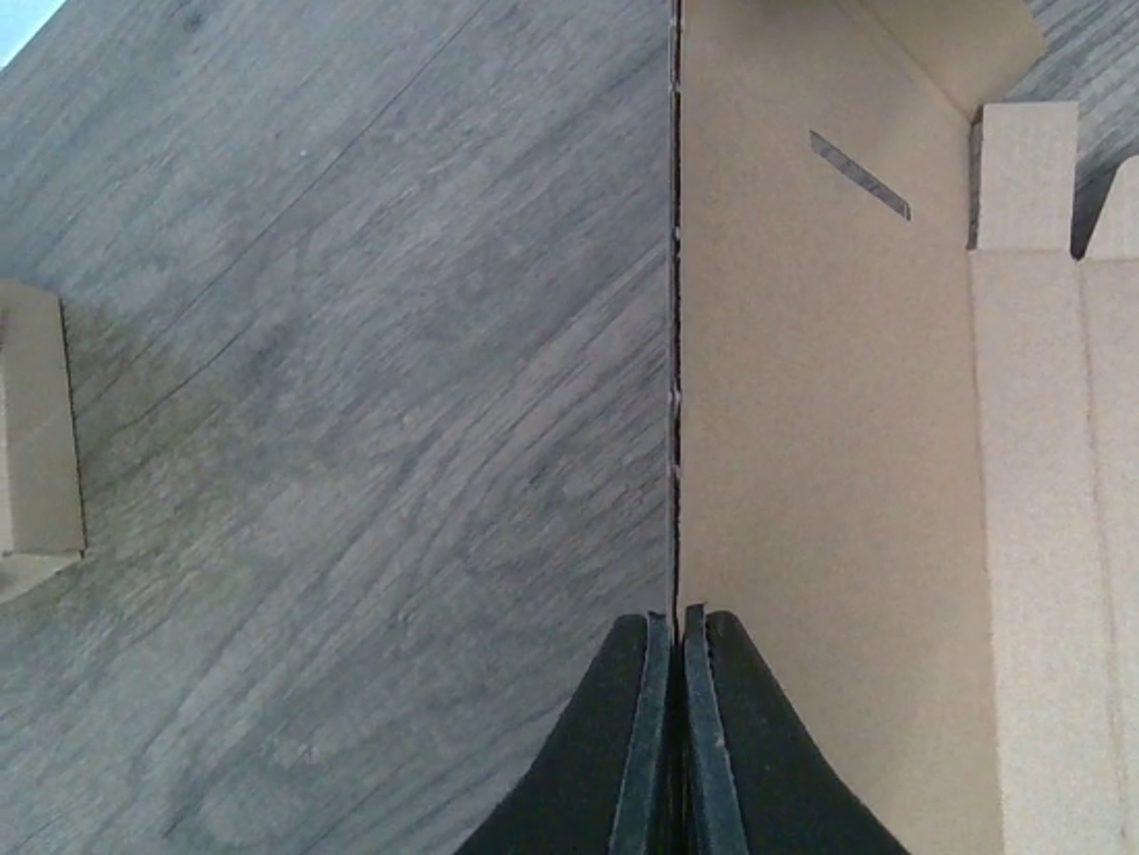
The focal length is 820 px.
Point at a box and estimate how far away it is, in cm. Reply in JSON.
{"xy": [38, 465], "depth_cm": 35.3}
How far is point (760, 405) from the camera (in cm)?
12.9
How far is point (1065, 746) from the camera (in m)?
0.201
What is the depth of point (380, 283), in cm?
32.8
